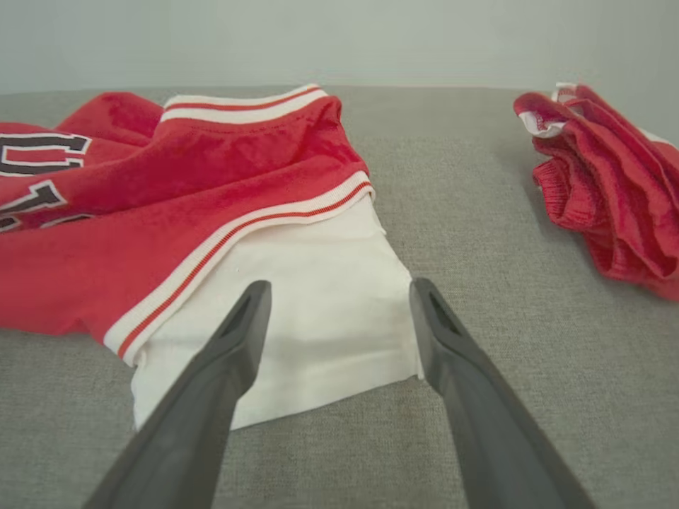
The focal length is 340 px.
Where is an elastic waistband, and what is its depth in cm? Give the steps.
Location: (225, 110)
Opposite edges: (164, 113), (315, 100)
Size in the image = sqrt((315 - 164)**2 + (113 - 100)**2) = 152 px
Actual size ~ 7.9 cm
Distance = focal length * actual size / size in the image = 340 * 7.9 / 152 = 17.7 cm
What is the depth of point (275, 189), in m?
0.19
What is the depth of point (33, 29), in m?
0.47
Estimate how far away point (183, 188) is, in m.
0.17
